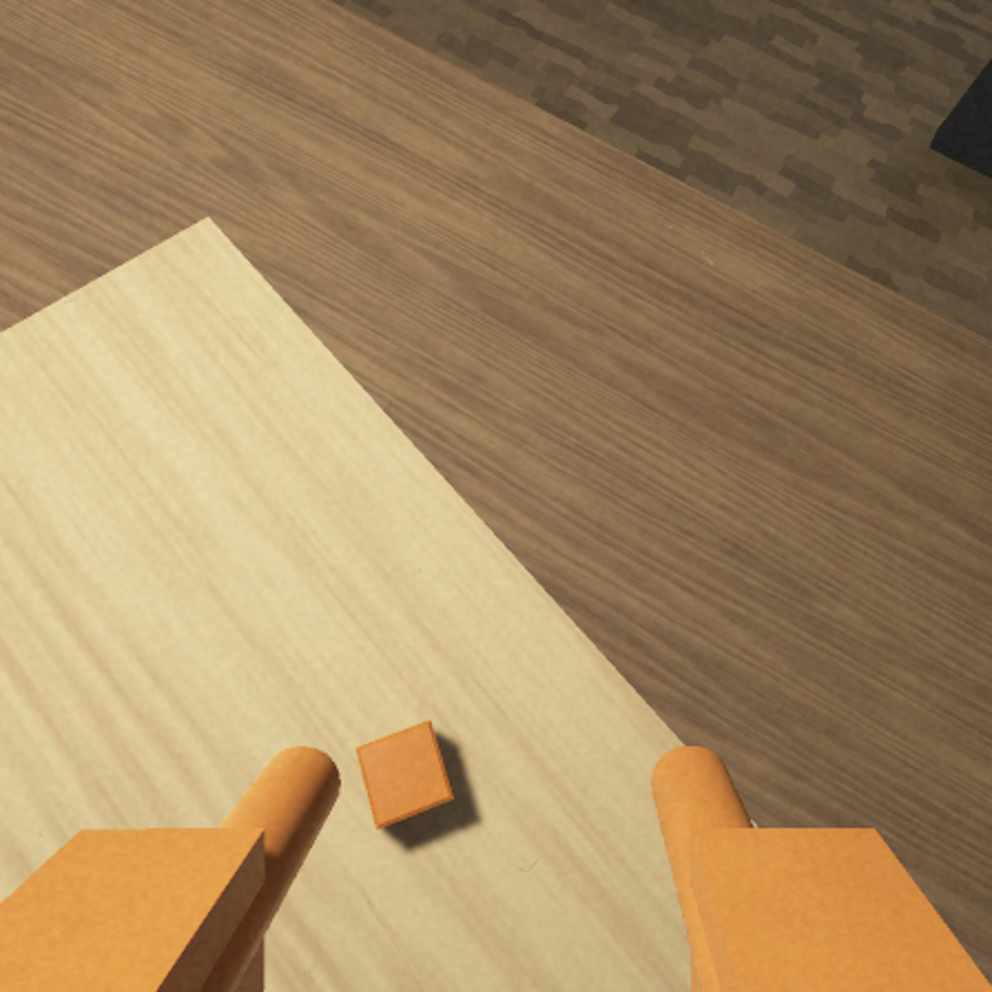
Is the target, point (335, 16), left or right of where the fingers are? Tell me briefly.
From what I can see, left.
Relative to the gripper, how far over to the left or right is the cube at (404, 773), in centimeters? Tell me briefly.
4.1 cm to the left, roughly.
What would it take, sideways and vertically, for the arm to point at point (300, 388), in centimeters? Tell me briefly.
Jog 10.1 cm to the left and 6.7 cm up.
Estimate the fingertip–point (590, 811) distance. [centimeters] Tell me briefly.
My estimate: 19.4 cm.
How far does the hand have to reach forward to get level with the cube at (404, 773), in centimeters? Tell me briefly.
About 14.4 cm along the axis.
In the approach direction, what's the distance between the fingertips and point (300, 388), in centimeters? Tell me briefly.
Around 22.7 cm forward.
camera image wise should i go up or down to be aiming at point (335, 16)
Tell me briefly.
Up.
